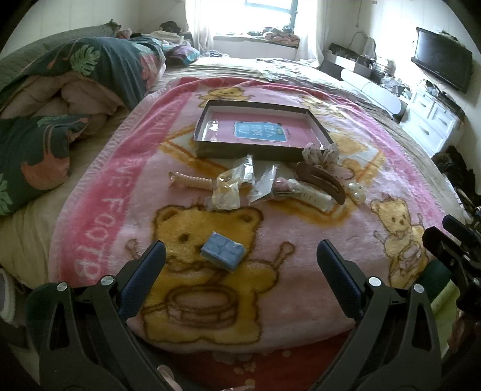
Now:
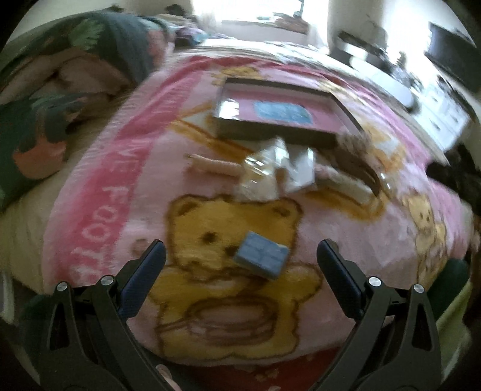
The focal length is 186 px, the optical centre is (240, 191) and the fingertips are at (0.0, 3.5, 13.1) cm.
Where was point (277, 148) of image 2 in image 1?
[245, 165]
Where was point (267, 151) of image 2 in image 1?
[236, 168]
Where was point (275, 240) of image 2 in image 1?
[234, 239]
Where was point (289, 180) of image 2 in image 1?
[253, 192]
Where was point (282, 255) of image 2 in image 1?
[238, 251]
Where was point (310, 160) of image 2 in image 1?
[272, 174]
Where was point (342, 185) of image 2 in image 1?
[303, 195]
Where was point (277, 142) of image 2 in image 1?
[246, 160]
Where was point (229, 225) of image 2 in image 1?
[200, 228]
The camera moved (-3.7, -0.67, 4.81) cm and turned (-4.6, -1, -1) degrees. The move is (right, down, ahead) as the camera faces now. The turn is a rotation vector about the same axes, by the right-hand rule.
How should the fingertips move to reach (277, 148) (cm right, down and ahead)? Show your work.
In image 1: (245, 165)
Lens distortion: small
Corrected for the turn = (245, 165) rotated by (4.6, 1, 1) degrees = (249, 150)
Disparity in x = 249 − 277 = -28 px
Pixels from centre = 249 − 240 = 9 px
Depth = (focal length × move right − pixels from centre × move ahead) / disparity = (186 × (-3.7) − 9 × 4.81) / (-28) = (-688.2 − 43.29) / (-28) = -731.49 / (-28) = 26.1 cm
Right of the camera ≈ 5.5 cm
Down from the camera ≈ -6.3 cm
From the fingertips = (right, down, depth) − fingertips = (5.5, -6.3, 26.1) − (0.0, 3.5, 13.1) = (5.5, -9.8, 13.0) cm
Between the fingers? no
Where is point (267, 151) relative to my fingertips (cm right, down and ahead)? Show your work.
In image 1: (236, 168)
Lens distortion: small
Corrected for the turn = (236, 168) rotated by (4.6, 1, 1) degrees = (240, 153)
Disparity in x = 240 − 267 = -27 px
Pixels from centre = 240 − 240 = 0 px
Depth = (focal length × move right − pixels from centre × move ahead) / disparity = (186 × (-3.7) − 0 × 4.81) / (-27) = (-688.2 − 0) / (-27) = -688.2 / (-27) = 25.5 cm
Right of the camera ≈ 3.8 cm
Down from the camera ≈ -5.6 cm
From the fingertips = (right, down, depth) − fingertips = (3.8, -5.6, 25.5) − (0.0, 3.5, 13.1) = (3.8, -9.1, 12.4) cm
Between the fingers? no
